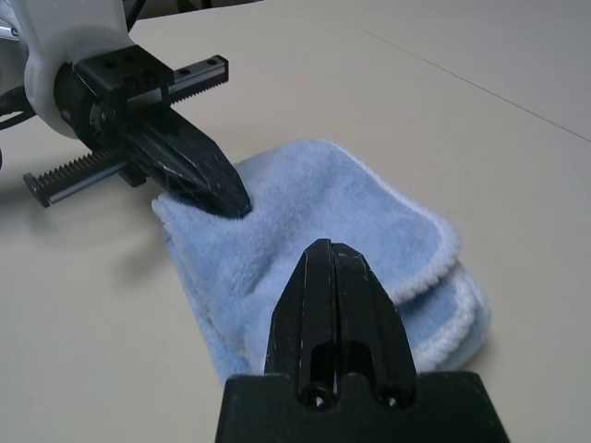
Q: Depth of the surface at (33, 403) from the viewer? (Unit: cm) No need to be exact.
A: 17
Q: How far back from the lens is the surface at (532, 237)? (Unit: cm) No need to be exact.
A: 25
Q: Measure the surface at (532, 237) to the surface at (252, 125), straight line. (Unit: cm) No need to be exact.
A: 25
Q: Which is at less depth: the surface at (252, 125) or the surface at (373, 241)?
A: surface at (373, 241)
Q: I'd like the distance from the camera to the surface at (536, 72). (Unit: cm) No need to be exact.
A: 45
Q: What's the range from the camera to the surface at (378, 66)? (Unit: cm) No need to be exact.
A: 46
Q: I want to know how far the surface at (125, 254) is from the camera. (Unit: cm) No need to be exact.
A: 24
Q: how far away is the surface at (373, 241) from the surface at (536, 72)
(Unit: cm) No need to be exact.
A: 43
